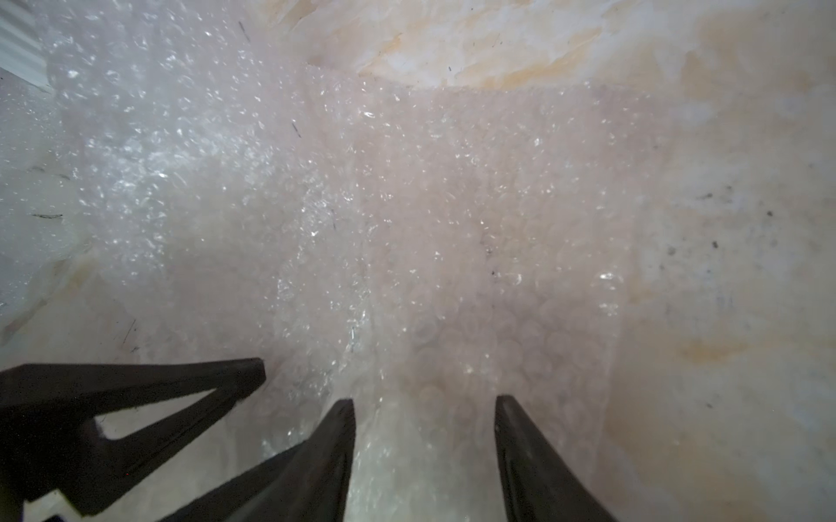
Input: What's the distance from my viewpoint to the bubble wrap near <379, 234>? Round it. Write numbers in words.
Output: sixteen centimetres
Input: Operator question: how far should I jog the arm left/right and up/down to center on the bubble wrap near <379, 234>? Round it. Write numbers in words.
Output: two centimetres left, three centimetres up
